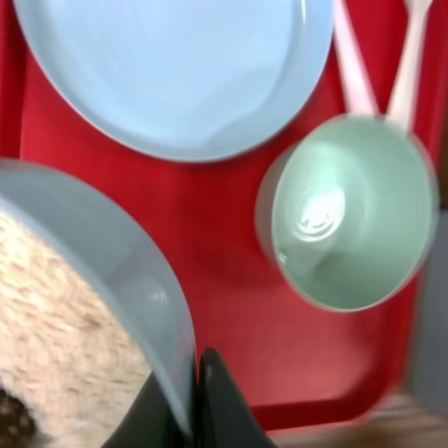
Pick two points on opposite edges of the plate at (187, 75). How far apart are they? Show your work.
Real size ≈ 16.0 cm
Opposite edges: (50, 80), (317, 80)
Size in pixels = 317 - 50 = 267 px
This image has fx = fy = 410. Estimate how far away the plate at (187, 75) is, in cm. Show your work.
Distance = focal length × real size / size in pixels = 410 × 16.0 / 267 = 24.6 cm
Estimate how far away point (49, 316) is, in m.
0.11
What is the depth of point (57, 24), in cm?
21.8
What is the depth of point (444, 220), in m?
0.31
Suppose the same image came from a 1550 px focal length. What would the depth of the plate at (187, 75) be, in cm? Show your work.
Distance = focal length × real size / size in pixels = 1550 × 16.0 / 267 = 92.9 cm
